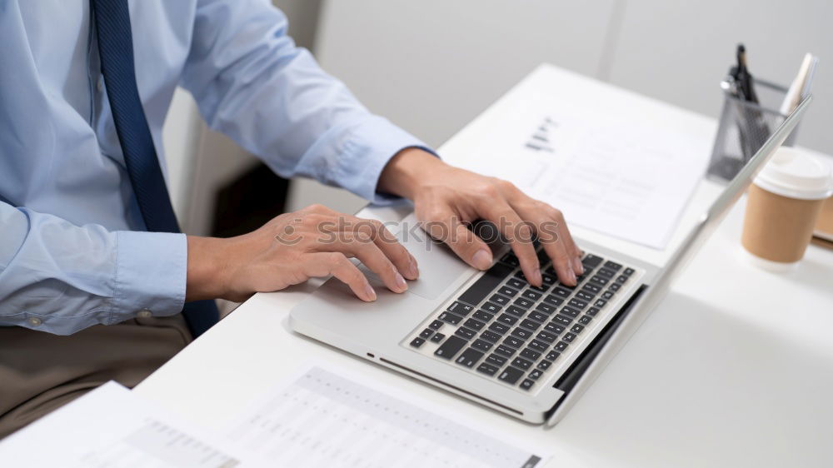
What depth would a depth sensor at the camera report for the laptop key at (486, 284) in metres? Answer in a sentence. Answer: The distance from the camera to the laptop key at (486, 284) is 1.106 m.
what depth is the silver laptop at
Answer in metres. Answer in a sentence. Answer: Along the camera's viewing axis, the silver laptop is 1.070 m out.
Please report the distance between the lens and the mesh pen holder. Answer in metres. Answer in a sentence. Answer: From where the picture was taken, the mesh pen holder is about 1.379 m away.
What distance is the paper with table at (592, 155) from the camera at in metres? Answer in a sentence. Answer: Along the camera's viewing axis, the paper with table at (592, 155) is 1.401 m out.
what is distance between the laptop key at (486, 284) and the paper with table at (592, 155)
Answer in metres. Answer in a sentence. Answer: The distance of the laptop key at (486, 284) from the paper with table at (592, 155) is about 0.340 m.
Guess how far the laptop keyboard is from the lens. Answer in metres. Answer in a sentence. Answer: The photo places the laptop keyboard at a depth of 1.068 m.
